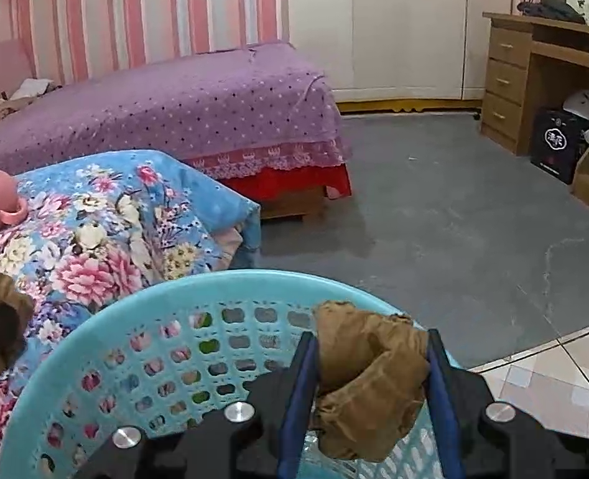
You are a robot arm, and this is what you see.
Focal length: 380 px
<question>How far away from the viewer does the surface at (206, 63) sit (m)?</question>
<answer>about 1.65 m</answer>
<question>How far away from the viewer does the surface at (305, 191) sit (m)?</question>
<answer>about 1.17 m</answer>
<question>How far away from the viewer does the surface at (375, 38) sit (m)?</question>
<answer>about 2.16 m</answer>
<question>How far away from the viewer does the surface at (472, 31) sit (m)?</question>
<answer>about 2.13 m</answer>
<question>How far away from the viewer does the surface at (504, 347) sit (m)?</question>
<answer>about 0.75 m</answer>
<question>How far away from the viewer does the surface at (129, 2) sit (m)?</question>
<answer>about 2.35 m</answer>
